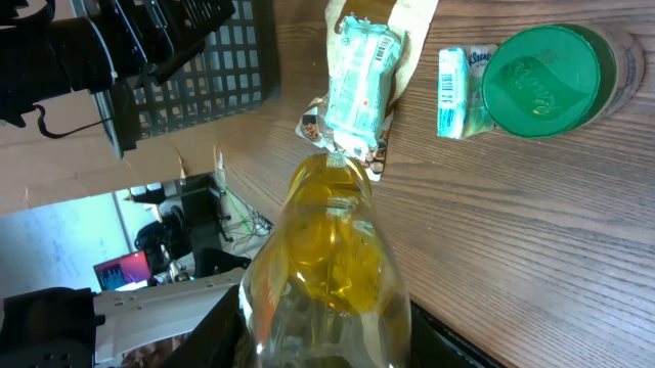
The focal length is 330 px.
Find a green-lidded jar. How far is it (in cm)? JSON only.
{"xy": [565, 71], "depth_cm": 18.2}
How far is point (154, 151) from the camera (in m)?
0.868
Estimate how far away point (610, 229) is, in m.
0.251
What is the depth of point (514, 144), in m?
0.294
